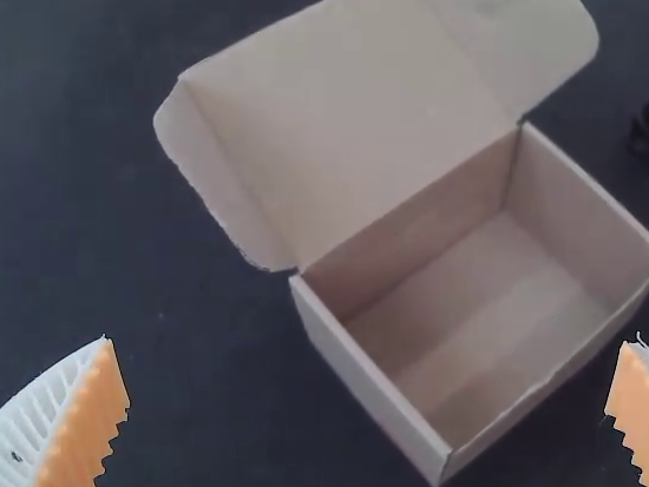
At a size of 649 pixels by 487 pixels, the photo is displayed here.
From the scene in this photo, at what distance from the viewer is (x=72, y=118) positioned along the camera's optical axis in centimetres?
55.5

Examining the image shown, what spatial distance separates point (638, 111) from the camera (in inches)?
18.17

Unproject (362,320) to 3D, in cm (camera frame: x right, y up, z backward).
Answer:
(2.5, -4.9, -41.9)

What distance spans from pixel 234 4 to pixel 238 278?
1.059 ft

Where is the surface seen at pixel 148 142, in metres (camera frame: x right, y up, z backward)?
(-0.151, 0.086, -0.527)

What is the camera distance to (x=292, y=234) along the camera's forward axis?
0.344 m

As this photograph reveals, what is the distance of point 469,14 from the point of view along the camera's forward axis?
1.217 feet

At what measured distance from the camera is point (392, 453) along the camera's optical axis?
14.68 inches

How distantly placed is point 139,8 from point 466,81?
0.421 m

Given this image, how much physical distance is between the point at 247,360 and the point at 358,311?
0.079 metres

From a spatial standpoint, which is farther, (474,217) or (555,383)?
(474,217)

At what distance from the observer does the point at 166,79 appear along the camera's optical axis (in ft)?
1.862

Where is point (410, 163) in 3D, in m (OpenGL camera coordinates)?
(0.048, 0.046, -0.366)

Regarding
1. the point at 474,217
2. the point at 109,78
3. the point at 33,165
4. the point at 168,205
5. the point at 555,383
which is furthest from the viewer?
the point at 109,78

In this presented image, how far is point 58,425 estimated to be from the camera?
99 mm

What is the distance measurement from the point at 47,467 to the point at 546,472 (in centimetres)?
33.5

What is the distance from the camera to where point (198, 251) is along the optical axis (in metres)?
0.462

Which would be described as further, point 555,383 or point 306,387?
point 306,387

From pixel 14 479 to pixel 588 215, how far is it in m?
0.357

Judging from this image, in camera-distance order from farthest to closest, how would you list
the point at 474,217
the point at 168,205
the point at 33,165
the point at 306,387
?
the point at 33,165, the point at 168,205, the point at 474,217, the point at 306,387

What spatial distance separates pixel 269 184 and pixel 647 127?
30.9cm

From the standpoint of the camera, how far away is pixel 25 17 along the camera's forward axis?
67.4cm

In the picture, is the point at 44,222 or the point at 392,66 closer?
the point at 392,66
